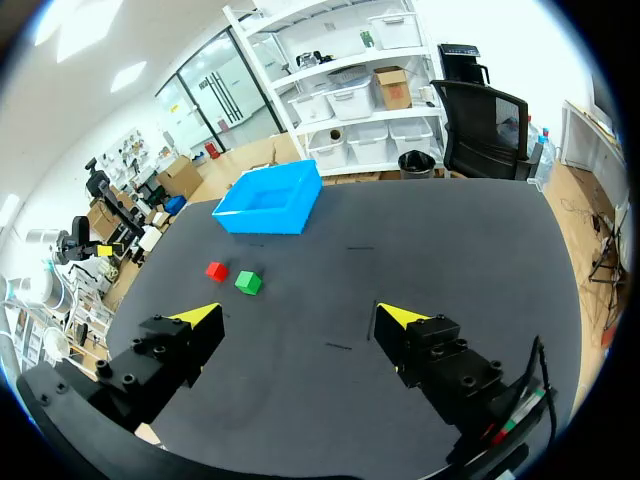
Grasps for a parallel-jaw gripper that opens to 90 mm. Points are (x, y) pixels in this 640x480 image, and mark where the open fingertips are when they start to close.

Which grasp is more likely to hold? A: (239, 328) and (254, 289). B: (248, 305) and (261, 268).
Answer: B

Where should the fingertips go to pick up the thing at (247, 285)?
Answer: [[247, 302], [258, 270]]

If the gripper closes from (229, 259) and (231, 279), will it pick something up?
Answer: No

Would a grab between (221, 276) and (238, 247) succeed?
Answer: No

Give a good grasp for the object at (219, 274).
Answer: [[211, 283], [227, 263]]

